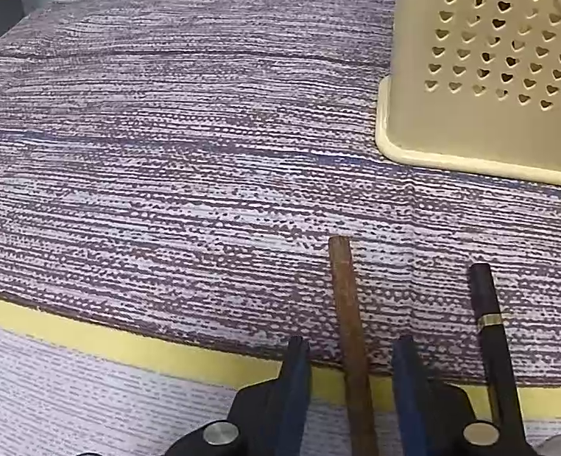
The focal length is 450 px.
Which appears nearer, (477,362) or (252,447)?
(252,447)

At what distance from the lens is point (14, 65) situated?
0.25m

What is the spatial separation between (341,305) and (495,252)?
5.9 centimetres

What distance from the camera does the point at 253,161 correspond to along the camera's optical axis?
180mm

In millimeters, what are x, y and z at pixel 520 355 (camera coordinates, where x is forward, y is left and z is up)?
(122, -73, -40)

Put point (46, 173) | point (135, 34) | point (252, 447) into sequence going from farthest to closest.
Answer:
1. point (135, 34)
2. point (46, 173)
3. point (252, 447)

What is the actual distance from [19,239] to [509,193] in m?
0.20

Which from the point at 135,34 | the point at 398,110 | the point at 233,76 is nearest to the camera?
the point at 398,110

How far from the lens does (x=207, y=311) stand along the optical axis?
0.460ft

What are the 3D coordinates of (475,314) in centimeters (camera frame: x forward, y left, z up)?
(13.1, -6.1, -2.7)

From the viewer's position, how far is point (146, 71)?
22.9 cm

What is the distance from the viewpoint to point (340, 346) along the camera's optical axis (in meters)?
0.13

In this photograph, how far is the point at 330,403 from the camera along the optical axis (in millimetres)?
120

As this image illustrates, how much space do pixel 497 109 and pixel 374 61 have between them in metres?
0.09

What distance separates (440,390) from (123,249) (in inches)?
4.62

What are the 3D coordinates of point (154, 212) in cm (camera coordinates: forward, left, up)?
(16.6, 4.8, 0.6)

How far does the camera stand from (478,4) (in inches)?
4.60

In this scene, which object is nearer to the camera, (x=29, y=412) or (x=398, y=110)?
(x=29, y=412)

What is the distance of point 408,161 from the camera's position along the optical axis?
0.17 m

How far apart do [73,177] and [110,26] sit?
144 mm

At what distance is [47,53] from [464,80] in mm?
258

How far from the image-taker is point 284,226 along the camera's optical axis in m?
0.16
